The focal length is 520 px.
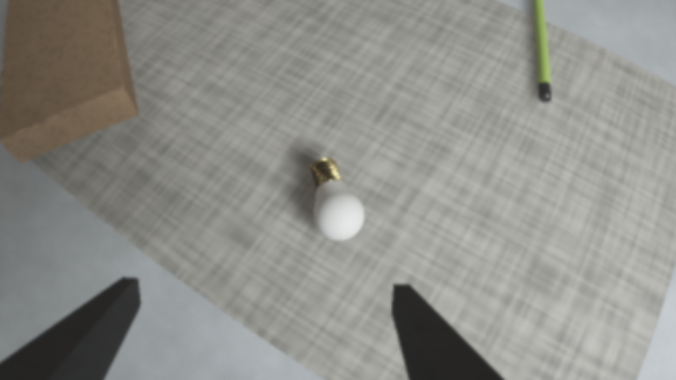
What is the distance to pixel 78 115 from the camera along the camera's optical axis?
278mm

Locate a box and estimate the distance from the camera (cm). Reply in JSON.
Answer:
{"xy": [63, 57], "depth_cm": 29.3}

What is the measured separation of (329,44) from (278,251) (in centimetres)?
14.1

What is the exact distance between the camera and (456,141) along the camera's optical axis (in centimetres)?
28.2

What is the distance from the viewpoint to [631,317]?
0.752 feet

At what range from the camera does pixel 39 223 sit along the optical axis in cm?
26.8

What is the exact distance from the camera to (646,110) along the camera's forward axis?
28.8cm

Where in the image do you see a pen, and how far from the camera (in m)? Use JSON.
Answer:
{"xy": [540, 44], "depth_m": 0.305}

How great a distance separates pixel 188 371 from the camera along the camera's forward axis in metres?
0.229

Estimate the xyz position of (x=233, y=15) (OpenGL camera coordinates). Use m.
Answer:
(-0.071, 0.120, -0.339)

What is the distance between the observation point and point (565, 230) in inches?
10.00

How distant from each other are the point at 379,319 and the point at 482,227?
0.233 feet

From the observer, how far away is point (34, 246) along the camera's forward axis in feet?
0.857

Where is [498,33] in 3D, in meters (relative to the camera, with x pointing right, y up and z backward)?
(0.107, 0.102, -0.321)

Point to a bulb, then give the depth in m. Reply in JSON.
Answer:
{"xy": [335, 202], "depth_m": 0.240}
